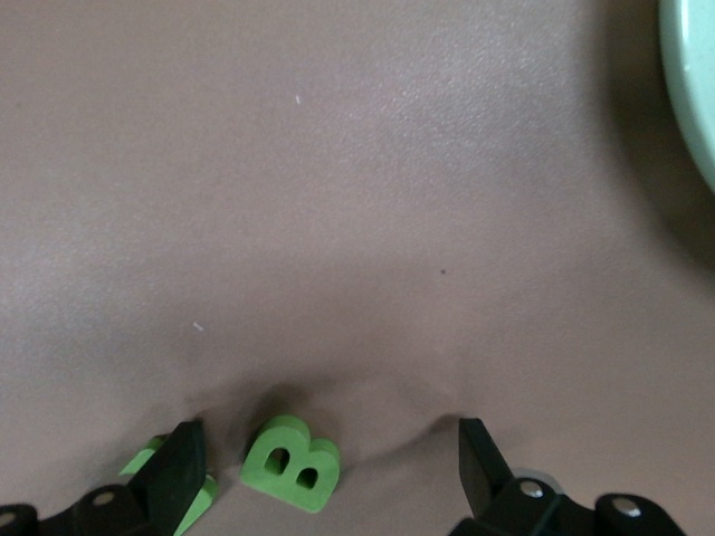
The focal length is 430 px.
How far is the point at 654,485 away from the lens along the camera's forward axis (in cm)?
15.7

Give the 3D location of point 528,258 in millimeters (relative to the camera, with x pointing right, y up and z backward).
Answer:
(57, 4, -145)

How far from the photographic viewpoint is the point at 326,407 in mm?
148

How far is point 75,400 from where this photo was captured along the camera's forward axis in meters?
0.144

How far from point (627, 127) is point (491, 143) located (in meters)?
0.045

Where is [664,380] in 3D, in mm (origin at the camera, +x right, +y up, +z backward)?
(108, -39, -152)

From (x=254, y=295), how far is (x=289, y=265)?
0.61 inches

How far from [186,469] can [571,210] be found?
149 mm

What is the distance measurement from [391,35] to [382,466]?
14.4cm

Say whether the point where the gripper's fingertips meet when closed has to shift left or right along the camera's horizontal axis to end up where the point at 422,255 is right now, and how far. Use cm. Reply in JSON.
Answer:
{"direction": "right", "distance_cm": 3.2}

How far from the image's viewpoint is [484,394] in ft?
0.493

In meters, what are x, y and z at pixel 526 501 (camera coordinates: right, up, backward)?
(0.039, -0.054, -0.099)

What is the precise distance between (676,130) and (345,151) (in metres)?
0.108

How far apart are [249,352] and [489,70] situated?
0.395 feet

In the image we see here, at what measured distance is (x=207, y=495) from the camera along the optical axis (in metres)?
0.145

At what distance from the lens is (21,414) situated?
14.4cm

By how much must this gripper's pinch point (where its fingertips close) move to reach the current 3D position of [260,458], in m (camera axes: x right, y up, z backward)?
(-0.022, -0.002, 0.022)

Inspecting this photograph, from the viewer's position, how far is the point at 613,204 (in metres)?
0.143

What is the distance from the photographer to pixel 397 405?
0.490 feet

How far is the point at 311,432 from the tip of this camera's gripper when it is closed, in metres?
0.016

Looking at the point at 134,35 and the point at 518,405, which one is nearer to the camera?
the point at 134,35

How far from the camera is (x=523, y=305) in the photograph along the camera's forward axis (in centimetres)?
14.7
